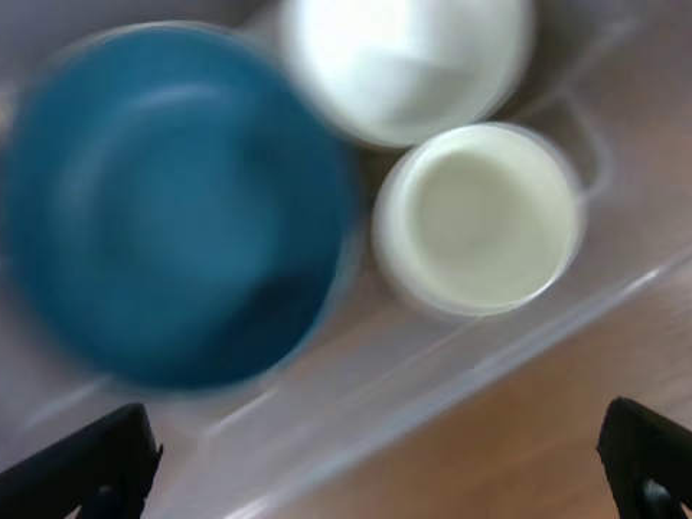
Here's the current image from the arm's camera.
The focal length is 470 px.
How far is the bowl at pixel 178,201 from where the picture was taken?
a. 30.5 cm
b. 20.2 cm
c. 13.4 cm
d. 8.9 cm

a

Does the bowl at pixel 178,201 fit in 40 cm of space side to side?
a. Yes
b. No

a

